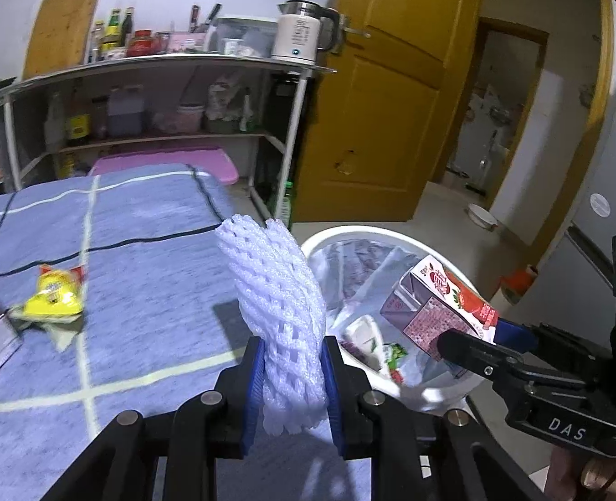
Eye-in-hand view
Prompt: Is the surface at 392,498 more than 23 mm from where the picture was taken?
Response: Yep.

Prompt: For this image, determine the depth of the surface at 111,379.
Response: Roughly 13.8 cm.

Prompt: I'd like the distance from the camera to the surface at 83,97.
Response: Roughly 71.5 cm.

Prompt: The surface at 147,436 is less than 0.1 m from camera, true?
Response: Yep.

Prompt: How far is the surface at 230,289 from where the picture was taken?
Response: Roughly 22.9 cm.

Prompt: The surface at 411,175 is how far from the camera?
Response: Roughly 145.9 cm.

